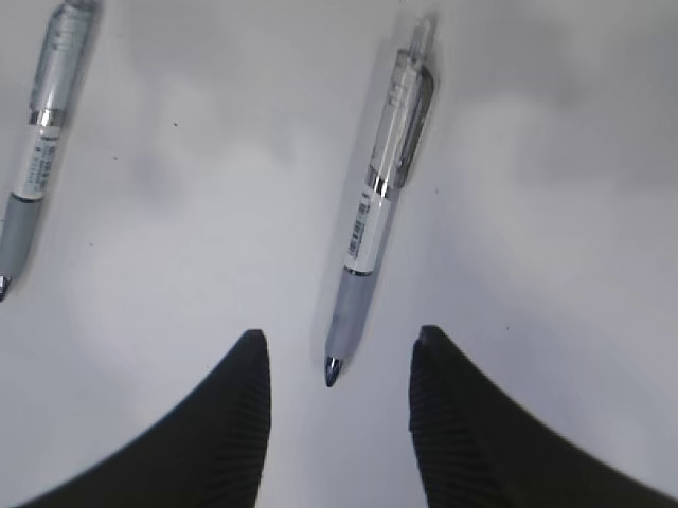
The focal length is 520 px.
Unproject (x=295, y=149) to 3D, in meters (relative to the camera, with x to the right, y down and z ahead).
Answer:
(-0.018, -0.033, 0.204)

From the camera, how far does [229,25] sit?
7.76 inches

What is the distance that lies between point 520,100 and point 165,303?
169 millimetres

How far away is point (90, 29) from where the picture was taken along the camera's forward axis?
20.7 cm

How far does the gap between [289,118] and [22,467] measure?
9.42 inches

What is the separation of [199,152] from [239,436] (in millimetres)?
145

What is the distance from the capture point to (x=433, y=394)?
9.7 cm

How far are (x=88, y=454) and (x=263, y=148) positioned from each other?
0.186 metres

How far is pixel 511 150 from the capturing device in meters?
0.189

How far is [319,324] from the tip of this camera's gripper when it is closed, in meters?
0.102

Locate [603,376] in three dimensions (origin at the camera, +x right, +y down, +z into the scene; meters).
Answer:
(0.102, 0.056, 0.204)

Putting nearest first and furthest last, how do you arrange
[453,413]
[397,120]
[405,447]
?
[453,413], [397,120], [405,447]

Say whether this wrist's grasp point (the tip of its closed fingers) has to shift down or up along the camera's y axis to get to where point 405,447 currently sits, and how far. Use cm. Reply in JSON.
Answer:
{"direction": "down", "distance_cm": 6.9}

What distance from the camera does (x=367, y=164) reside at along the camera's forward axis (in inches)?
7.87

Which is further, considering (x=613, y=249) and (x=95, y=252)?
(x=95, y=252)

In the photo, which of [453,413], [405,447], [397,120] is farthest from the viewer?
[405,447]

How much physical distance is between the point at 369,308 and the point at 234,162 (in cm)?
8.1

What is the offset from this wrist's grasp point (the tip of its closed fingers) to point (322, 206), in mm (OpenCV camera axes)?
(-6, -36, 87)

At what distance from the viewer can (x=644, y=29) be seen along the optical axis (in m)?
0.172

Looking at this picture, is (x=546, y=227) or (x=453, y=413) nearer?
(x=453, y=413)

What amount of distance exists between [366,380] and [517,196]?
0.328 feet

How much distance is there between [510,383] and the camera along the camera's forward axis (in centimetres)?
21.2

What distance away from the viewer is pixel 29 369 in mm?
259

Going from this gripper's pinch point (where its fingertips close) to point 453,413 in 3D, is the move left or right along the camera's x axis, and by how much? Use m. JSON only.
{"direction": "right", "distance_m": 0.019}

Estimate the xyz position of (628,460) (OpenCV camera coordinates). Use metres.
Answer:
(0.116, 0.092, 0.212)

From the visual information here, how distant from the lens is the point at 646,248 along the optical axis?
0.618ft

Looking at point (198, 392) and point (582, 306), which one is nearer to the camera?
point (198, 392)
